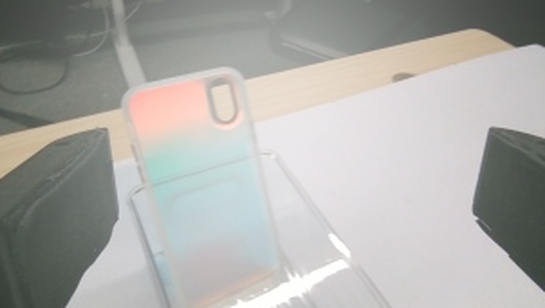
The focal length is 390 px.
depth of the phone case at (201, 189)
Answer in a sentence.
Along the camera's viewing axis, the phone case at (201, 189) is 0.245 m out.
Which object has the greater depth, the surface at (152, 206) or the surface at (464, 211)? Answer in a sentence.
For the surface at (152, 206) versus the surface at (464, 211), the deeper object is the surface at (464, 211).
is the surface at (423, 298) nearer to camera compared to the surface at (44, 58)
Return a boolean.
True
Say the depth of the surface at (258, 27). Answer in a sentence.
The surface at (258, 27) lies at roughly 1.879 m from the camera.
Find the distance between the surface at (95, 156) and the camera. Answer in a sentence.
Seen from the camera, the surface at (95, 156) lies at a depth of 0.083 m.
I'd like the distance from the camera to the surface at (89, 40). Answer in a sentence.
The distance from the camera to the surface at (89, 40) is 1.615 m.
